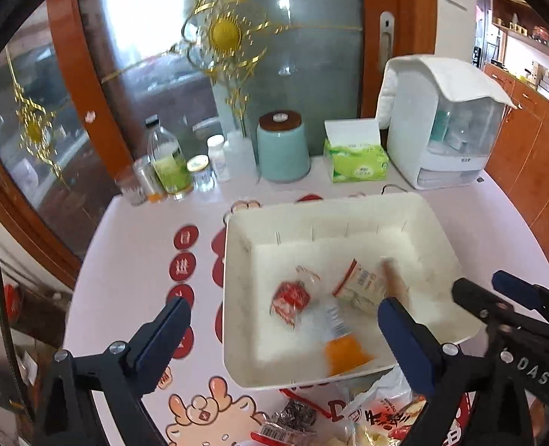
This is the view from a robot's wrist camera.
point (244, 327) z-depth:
29.0 cm
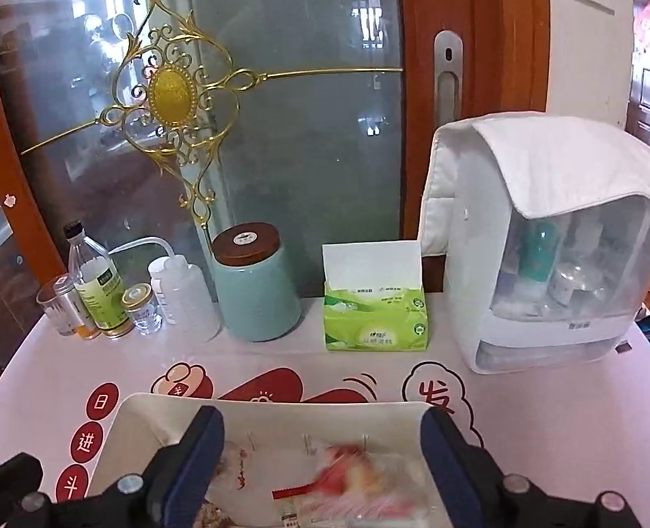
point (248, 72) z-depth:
39.7 cm
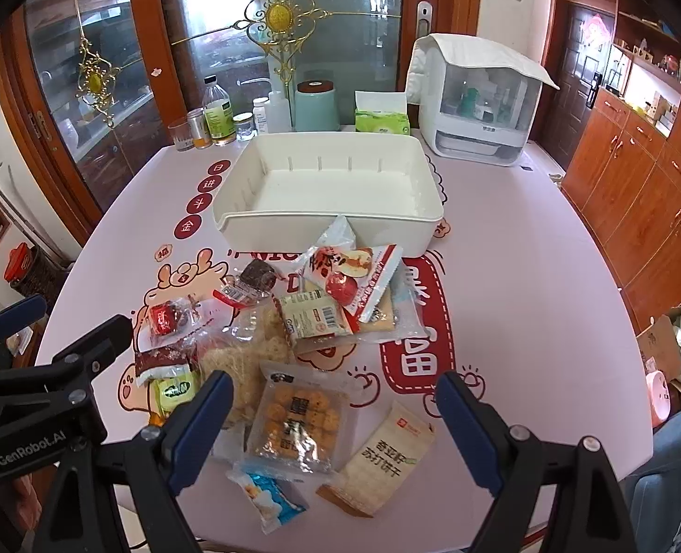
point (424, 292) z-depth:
37.2 cm
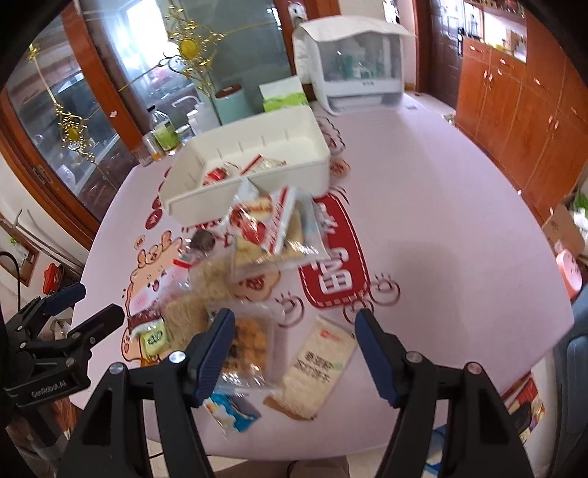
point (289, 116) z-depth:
45.3 cm
